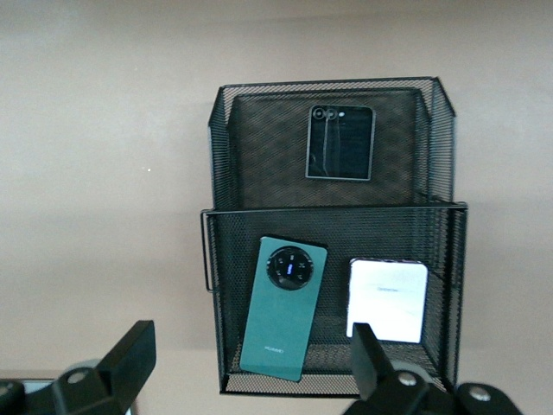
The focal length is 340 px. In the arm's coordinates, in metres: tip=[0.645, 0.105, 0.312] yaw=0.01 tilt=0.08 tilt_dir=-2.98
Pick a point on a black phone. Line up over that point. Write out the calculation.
Black phone: pixel (340, 133)
Going straight down, the gripper lands at: (280, 244)
Error right in the picture ≈ 0.065 m
Error up in the picture ≈ 0.114 m
Picture right, in the arm's axes = (cos(yaw), sin(yaw)) = (cos(0.01), sin(0.01)) = (1.000, 0.010)
Picture up, in the arm's axes = (-sin(yaw), cos(yaw)) = (-0.010, 1.000)
Move = error right × picture right + error up × picture up = 0.065 × (1.000, 0.010) + 0.114 × (-0.010, 1.000) = (0.064, 0.115) m
New position = tip + move = (0.645, 0.105) + (0.064, 0.115) = (0.709, 0.220) m
Length of the move = √(0.064² + 0.115²) = 0.132 m
Lined up to begin with (within 0.02 m)? 0.132 ≥ 0.02, so no
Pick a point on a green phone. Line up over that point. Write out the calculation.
Green phone: pixel (290, 267)
Going straight down, the gripper lands at: (280, 244)
Error right in the picture ≈ 0.010 m
Error up in the picture ≈ -0.024 m
Picture right, in the arm's axes = (cos(yaw), sin(yaw)) = (cos(0.01), sin(0.01)) = (1.000, 0.010)
Picture up, in the arm's axes = (-sin(yaw), cos(yaw)) = (-0.010, 1.000)
Move = error right × picture right + error up × picture up = 0.010 × (1.000, 0.010) + (-0.024) × (-0.010, 1.000) = (0.010, -0.024) m
New position = tip + move = (0.645, 0.105) + (0.010, -0.024) = (0.655, 0.081) m
Length of the move = √(0.010² + (-0.024)²) = 0.026 m
Lined up to begin with (within 0.02 m)? 0.026 ≥ 0.02, so no
